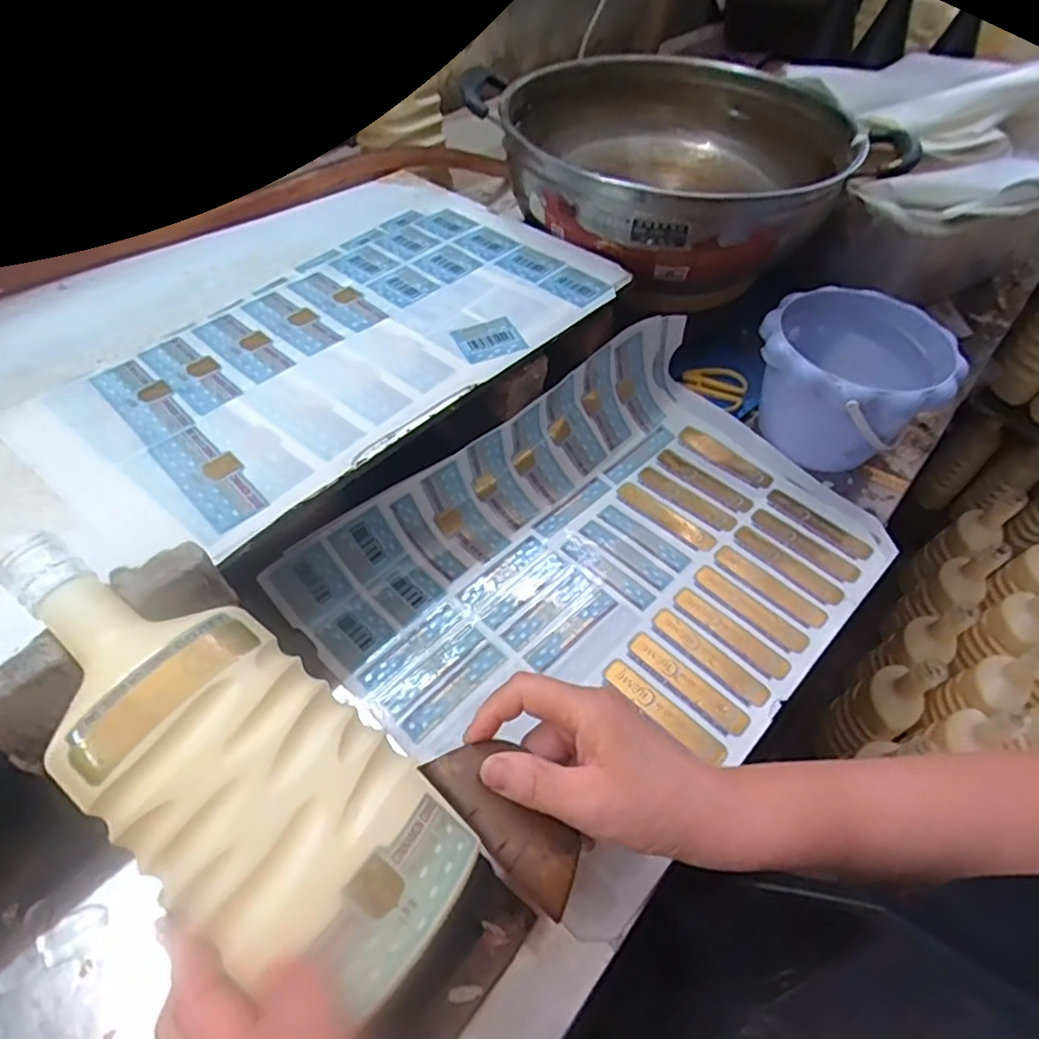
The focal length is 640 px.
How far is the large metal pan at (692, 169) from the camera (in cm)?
62.7
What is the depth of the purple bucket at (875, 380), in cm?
56.0
